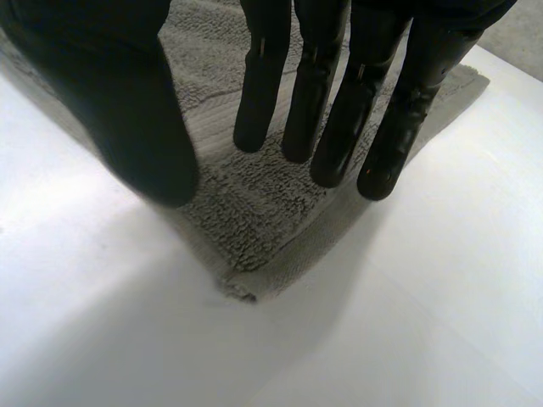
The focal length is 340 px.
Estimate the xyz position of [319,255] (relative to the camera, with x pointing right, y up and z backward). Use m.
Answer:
(0.023, -0.024, -0.148)

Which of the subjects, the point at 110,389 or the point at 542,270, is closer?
the point at 110,389

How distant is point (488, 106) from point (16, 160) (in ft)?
1.24

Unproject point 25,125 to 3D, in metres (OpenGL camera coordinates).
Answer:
(-0.108, 0.033, -0.148)

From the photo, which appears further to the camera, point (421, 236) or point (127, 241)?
point (421, 236)

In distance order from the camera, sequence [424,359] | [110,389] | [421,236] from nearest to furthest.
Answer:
1. [110,389]
2. [424,359]
3. [421,236]

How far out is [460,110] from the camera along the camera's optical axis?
283 mm

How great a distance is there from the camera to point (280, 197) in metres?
0.16

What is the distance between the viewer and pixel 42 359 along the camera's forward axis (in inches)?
3.96

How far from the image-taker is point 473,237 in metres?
0.19

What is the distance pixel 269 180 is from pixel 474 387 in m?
0.12

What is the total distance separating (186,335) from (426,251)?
0.405 feet

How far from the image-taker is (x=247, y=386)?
0.11 meters

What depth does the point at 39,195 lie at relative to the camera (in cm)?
13.0

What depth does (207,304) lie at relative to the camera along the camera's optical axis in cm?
12.2

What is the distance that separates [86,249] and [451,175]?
214 millimetres

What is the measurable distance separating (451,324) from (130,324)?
133 millimetres

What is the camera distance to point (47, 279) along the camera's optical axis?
0.371 feet

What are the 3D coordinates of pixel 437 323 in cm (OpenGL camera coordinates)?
(7.4, -5.4, -14.5)

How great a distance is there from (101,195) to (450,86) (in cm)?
31.6

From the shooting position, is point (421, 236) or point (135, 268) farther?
point (421, 236)

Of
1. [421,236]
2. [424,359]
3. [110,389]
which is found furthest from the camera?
[421,236]

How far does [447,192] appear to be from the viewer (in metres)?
0.21
